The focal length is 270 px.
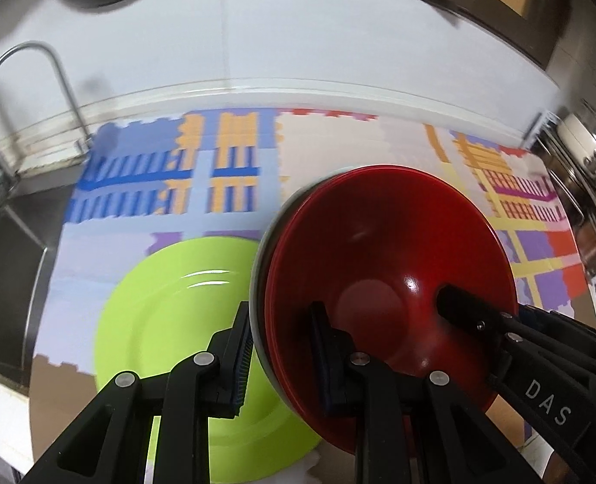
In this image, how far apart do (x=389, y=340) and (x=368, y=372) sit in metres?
0.081

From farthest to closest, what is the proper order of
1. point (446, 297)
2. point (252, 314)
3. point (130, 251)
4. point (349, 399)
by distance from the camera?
point (130, 251)
point (446, 297)
point (252, 314)
point (349, 399)

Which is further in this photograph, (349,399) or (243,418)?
(243,418)

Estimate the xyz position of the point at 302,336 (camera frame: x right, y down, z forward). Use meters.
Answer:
(0.002, 0.042, 0.114)

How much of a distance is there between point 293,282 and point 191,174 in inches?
9.79

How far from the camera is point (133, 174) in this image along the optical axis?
0.966 ft

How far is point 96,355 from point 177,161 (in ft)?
0.836

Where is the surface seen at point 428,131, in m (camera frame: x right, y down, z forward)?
(0.240, -0.200, 0.411)

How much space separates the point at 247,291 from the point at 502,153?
1.992ft

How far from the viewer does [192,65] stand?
0.303 m

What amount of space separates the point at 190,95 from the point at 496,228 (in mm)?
509

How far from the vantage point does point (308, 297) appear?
0.414 ft

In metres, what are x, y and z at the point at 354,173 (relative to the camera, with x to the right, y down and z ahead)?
(0.025, -0.030, 0.111)

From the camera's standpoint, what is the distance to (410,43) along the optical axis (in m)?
0.298

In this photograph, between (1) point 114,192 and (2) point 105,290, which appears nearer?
(2) point 105,290

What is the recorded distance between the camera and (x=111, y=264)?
0.229 meters

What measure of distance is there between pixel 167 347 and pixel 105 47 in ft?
1.350

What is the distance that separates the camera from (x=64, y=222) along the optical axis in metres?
0.248

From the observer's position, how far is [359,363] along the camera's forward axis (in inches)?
2.99

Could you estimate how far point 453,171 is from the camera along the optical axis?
37.4cm

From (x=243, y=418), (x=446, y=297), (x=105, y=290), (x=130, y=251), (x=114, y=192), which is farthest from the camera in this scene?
(x=114, y=192)

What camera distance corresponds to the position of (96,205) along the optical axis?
10.41 inches
